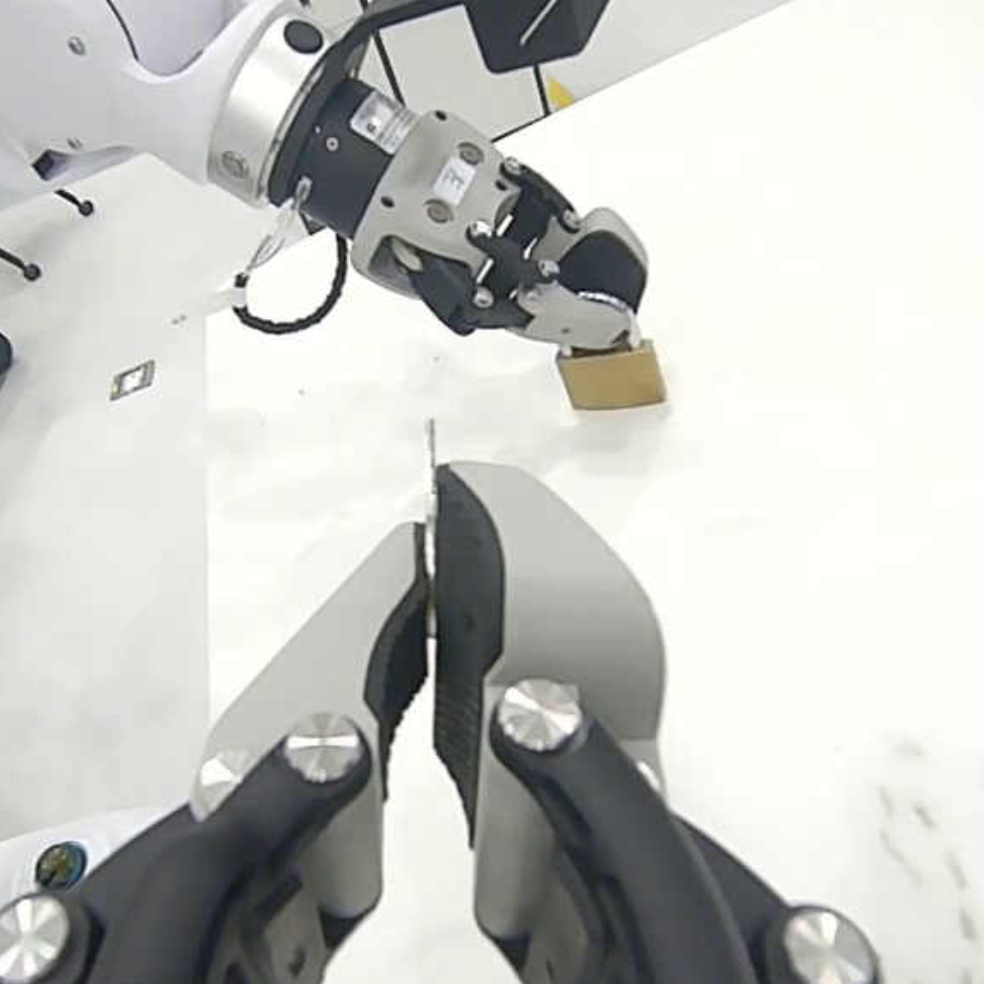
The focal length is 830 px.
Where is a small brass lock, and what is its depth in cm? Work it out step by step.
Pixel: (607, 382)
Endpoints: (565, 387), (661, 370)
Span in the image = √((661 − 565)² + (387 − 370)²) = 97 px
Actual span ≈ 4.3 cm
Distance from the camera = focal length × actual span ÷ span in the image = 830 × 4.3 ÷ 97 = 36.8 cm
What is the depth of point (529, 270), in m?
0.333
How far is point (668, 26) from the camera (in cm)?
243.9
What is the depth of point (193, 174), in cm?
32.5
